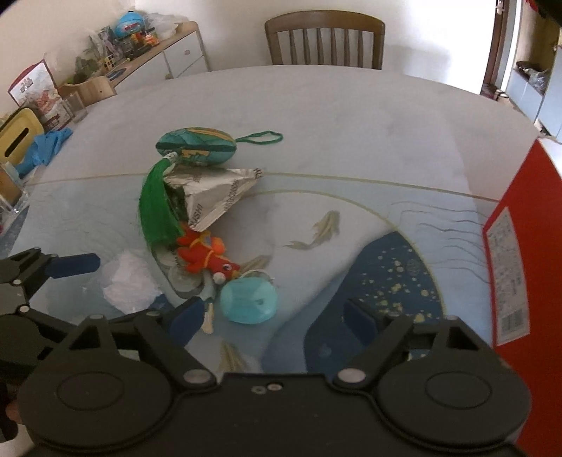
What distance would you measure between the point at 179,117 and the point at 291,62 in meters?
0.77

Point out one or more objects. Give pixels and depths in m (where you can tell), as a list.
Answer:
- small teal pouch (250, 301): 0.162 m
- red box (509, 264)
- orange plush fish (206, 255): 0.179 m

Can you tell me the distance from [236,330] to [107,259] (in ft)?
0.52

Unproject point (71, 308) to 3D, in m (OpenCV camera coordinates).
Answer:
(-0.208, 0.070, 0.200)

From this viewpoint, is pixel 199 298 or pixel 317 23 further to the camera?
pixel 317 23

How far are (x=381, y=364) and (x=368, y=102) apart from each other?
1.136 feet

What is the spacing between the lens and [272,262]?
20.0 centimetres

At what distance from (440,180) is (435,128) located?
0.10m

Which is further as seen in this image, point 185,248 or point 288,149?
point 288,149

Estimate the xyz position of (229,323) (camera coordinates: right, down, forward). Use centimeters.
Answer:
(-3.2, 5.9, 17.7)

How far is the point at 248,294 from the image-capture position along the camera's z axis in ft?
0.54

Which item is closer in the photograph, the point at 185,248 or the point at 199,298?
the point at 199,298

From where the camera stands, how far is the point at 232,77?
0.41m

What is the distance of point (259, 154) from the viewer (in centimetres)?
27.1

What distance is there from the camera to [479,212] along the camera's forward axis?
195mm

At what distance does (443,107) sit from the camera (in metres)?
0.29

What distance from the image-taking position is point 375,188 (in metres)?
0.23

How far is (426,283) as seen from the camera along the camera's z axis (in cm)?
17.1
